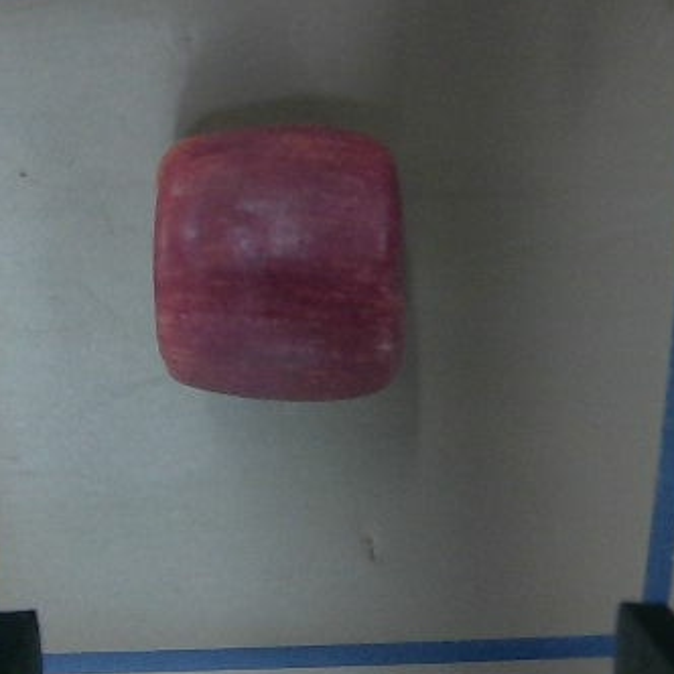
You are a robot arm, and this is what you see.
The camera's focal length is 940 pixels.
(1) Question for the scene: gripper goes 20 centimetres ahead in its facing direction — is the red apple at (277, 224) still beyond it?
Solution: No.
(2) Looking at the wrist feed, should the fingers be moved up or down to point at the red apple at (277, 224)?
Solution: Nudge it up.
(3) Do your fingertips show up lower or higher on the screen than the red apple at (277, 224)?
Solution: In the image, the fingertips appear lower than the red apple at (277, 224).
